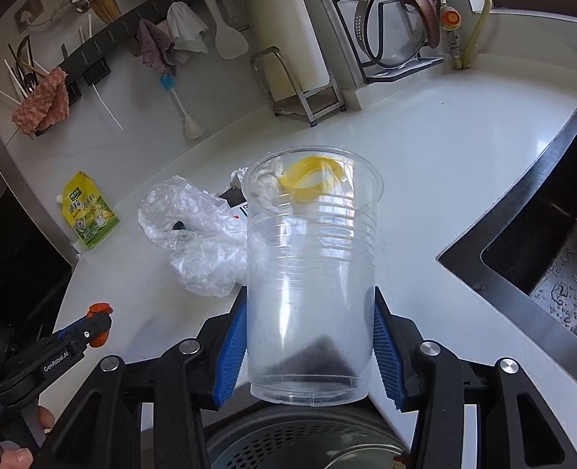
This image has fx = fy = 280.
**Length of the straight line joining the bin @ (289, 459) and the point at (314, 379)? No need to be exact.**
My estimate is 302 mm.

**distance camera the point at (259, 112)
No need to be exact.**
About 650 mm.

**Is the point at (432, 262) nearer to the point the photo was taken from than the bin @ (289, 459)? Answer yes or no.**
yes

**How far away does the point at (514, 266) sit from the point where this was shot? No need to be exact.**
It's 144 mm away.

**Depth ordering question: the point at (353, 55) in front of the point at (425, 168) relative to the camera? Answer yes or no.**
no

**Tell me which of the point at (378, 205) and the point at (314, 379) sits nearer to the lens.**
It looks like the point at (314, 379) is nearer.

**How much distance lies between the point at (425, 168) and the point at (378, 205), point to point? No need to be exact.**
About 73 mm apart.

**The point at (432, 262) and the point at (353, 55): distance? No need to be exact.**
Just about 410 mm.

